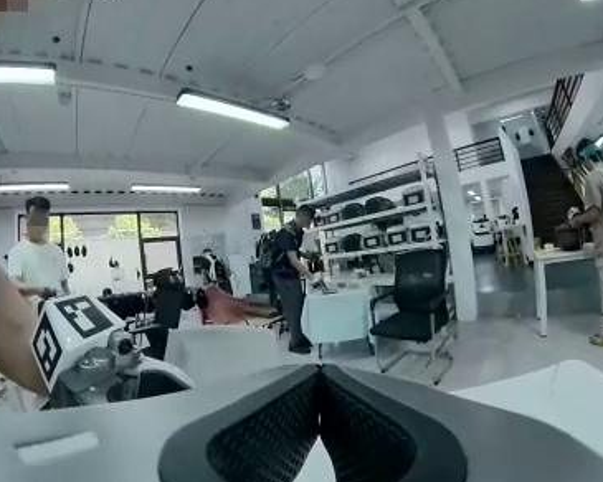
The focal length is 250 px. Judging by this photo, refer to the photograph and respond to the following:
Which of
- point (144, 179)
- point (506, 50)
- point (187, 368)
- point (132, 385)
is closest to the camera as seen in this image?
point (132, 385)

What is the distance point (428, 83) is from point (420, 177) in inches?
46.26

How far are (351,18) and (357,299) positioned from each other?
8.123 ft

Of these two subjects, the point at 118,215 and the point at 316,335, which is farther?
the point at 118,215

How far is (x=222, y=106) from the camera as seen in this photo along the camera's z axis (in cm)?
210.2

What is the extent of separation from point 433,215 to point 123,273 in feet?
16.840

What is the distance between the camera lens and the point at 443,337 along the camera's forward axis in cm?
225.1

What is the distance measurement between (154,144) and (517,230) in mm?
6221

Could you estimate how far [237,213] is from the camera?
5061 millimetres

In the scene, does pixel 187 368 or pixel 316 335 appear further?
pixel 316 335

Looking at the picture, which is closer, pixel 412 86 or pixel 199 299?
pixel 412 86

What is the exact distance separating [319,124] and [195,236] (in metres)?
3.026

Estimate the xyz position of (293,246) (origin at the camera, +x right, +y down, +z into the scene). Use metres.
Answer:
(-0.091, 0.062, 2.711)

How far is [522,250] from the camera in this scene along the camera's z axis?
11.729ft

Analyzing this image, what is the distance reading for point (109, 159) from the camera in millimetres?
3189

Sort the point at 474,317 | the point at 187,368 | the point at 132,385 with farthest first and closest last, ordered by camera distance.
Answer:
the point at 474,317, the point at 187,368, the point at 132,385

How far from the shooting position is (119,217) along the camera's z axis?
4.210 metres

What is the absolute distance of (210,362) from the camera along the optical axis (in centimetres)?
75.2

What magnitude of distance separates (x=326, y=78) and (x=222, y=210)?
3377 mm

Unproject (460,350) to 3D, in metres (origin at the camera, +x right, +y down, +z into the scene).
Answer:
(1.444, 1.020, 1.916)

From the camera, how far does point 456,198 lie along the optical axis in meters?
2.633

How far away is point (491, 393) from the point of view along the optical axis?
0.384m

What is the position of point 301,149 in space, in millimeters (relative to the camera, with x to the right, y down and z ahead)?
(-13, -1578, 4151)
